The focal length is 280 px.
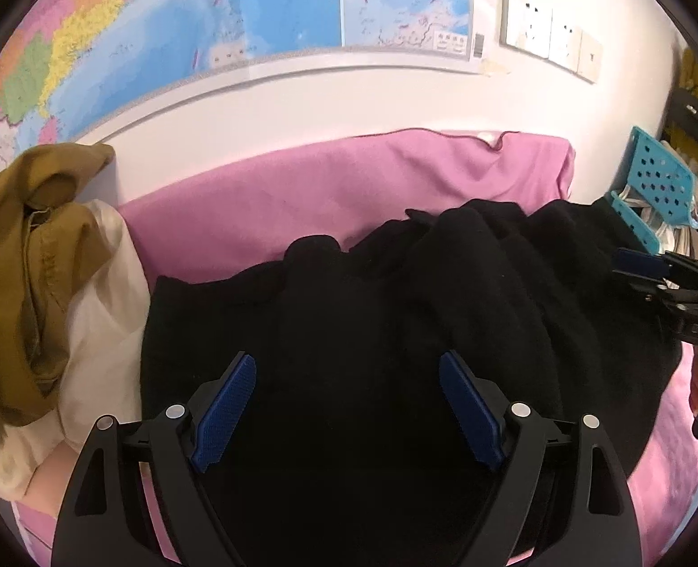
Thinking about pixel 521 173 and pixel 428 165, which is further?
pixel 521 173

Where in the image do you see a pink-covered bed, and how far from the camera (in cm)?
(346, 190), 25.6 cm

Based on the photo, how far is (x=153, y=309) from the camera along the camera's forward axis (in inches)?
5.46

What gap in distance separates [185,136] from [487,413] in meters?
0.269

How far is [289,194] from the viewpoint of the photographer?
0.242m

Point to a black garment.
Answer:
(391, 306)

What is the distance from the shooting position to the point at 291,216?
25.6 cm

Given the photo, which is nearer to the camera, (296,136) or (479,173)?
(296,136)

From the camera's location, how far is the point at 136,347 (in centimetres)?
12.0

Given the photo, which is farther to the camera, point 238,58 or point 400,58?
point 400,58

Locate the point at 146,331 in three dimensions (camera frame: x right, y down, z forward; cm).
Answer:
(-11.8, 2.8, 12.8)

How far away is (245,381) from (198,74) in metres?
0.219

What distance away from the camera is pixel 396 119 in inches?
9.25

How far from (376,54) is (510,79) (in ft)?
0.566

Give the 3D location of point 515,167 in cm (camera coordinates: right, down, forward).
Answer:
(21.5, -14.9, 28.7)

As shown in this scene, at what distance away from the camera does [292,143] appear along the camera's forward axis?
0.224 meters

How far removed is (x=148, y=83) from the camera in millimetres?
129

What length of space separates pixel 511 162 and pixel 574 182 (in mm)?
281

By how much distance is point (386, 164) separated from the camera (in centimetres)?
24.8
